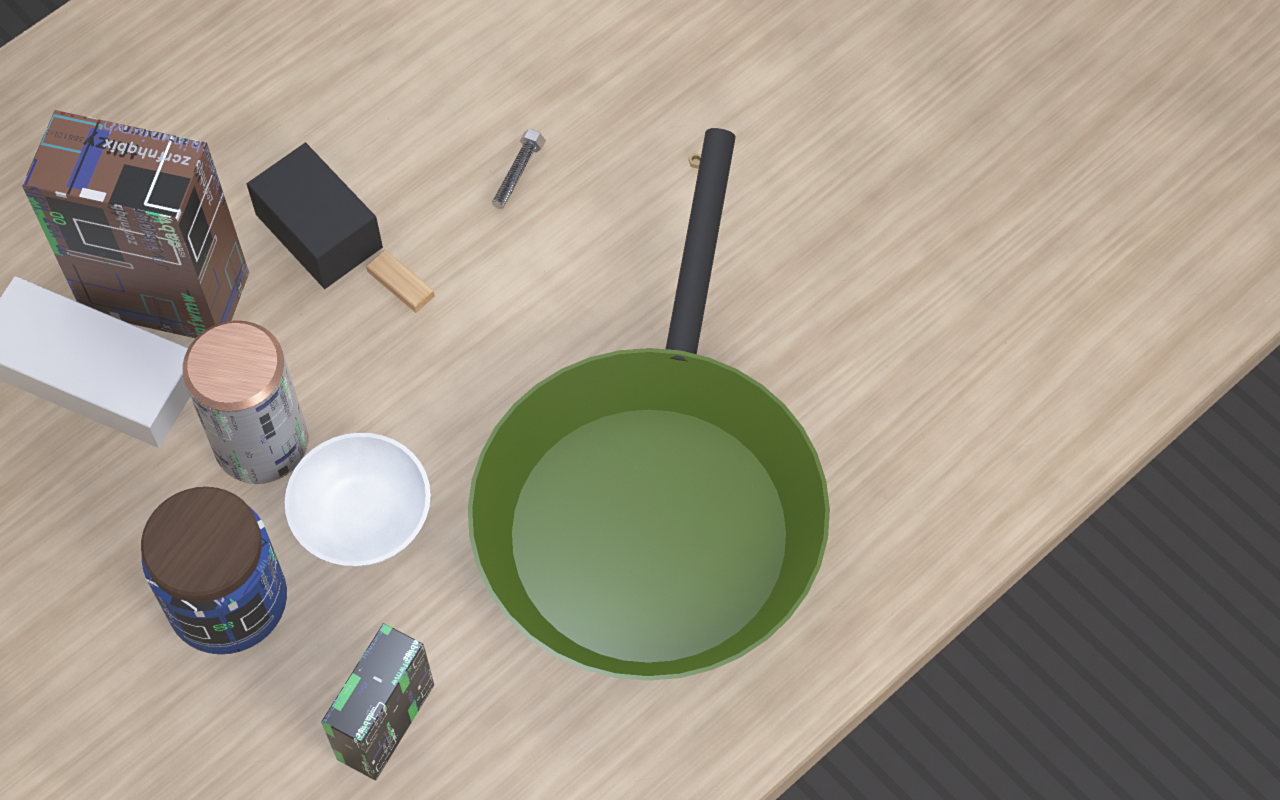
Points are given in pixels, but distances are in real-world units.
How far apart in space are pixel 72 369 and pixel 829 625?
1.796ft

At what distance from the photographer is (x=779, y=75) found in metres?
1.72

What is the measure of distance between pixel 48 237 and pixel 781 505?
0.53 metres

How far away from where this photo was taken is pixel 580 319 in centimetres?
162.7

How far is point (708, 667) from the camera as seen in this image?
4.799ft

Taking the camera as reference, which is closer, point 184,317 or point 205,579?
point 205,579

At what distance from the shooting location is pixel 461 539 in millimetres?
1552

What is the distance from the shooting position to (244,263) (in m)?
1.63

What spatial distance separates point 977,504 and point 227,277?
544mm

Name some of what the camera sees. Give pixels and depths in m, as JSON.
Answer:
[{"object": "box", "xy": [137, 223], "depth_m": 1.484}, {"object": "pan", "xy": [652, 495], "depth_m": 1.561}]

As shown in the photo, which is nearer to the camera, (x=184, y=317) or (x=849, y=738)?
(x=184, y=317)

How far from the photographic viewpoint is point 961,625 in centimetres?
153.3

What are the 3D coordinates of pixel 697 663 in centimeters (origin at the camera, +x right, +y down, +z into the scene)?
(3.7, 17.1, 148.1)

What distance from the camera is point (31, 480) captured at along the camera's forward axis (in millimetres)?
1574

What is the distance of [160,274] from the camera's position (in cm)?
154.3

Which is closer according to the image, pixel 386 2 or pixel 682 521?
pixel 682 521

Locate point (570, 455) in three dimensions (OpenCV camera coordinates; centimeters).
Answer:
(-4.8, 3.8, 157.5)

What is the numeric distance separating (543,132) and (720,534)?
1.148 feet
